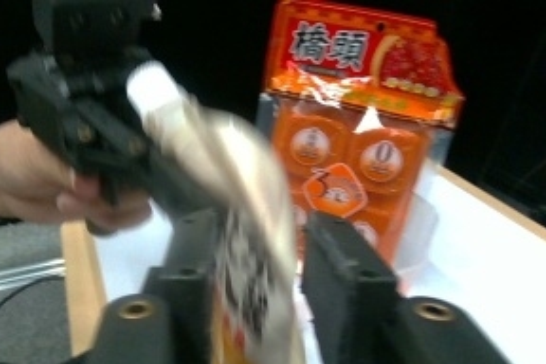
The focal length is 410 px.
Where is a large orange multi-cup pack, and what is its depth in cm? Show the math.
Location: (361, 105)
Endpoints: (259, 120), (446, 149)
Apparent span = √((446 - 259)² + (149 - 120)²) = 189 px
Physical span ≈ 17.9 cm
Distance = focal length · physical span / apparent span = 410 · 17.9 / 189 = 38.8 cm
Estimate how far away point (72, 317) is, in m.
0.429
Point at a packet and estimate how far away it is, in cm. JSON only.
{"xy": [213, 143], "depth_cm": 14.0}
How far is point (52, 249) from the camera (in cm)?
151.1
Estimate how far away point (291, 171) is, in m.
0.416
